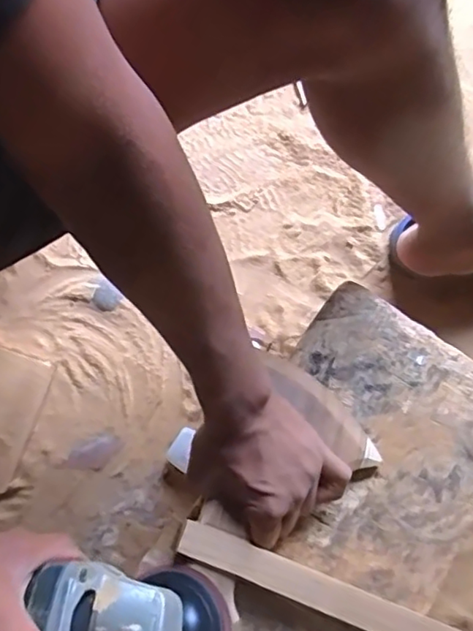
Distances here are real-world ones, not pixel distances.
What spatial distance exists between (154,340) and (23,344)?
6.16 inches

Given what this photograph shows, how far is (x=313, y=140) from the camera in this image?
732mm

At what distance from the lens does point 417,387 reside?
0.535m

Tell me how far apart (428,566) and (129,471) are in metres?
0.329

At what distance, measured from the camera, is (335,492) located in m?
0.487

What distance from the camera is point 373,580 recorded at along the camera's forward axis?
50.5cm

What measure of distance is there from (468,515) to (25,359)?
0.486 meters

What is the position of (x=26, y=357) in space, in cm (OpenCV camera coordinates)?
(-24.3, 4.7, 67.3)

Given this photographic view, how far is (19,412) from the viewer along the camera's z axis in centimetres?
66.7

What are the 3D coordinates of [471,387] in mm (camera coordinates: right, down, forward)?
(214, 64, 538)

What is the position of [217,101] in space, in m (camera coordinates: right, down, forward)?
(-0.013, -0.142, 0.375)

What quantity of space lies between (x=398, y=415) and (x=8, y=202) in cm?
37.8

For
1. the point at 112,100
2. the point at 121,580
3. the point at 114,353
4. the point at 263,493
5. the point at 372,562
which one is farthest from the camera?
the point at 114,353

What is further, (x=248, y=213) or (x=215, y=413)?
(x=248, y=213)

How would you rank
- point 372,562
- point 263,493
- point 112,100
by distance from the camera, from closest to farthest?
1. point 112,100
2. point 263,493
3. point 372,562

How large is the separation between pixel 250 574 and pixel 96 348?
329 millimetres

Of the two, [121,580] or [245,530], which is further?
[245,530]

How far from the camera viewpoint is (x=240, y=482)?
0.460 metres

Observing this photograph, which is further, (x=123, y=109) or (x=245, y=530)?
(x=245, y=530)

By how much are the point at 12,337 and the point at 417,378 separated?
46.0 cm

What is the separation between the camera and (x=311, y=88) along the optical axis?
0.398 m

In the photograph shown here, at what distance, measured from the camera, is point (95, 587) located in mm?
387

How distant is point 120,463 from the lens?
67.1cm
